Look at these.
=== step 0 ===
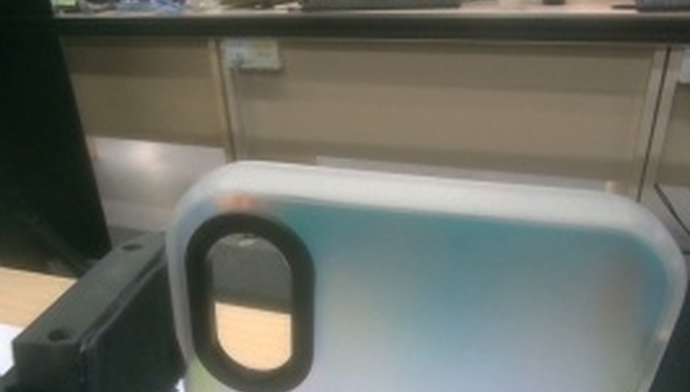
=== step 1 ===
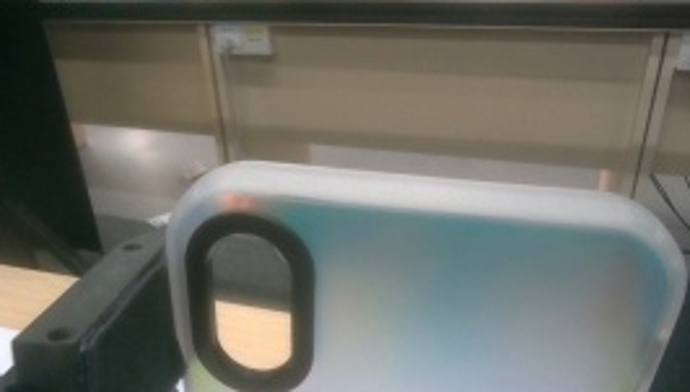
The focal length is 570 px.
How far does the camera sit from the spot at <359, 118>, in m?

1.64 m.

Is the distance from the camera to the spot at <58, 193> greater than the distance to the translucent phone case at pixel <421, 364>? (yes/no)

Yes.

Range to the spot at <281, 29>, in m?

1.58 m.

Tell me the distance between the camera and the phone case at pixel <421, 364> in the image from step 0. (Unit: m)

0.08 m.

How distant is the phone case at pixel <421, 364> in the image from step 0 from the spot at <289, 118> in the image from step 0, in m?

1.66 m.

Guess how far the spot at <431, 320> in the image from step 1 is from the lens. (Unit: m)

0.08 m.

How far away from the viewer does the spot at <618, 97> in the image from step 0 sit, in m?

1.42 m.

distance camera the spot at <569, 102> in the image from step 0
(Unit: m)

1.46 m.

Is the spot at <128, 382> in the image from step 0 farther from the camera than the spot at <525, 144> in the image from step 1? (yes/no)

No.

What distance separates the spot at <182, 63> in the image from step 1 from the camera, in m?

1.70 m.

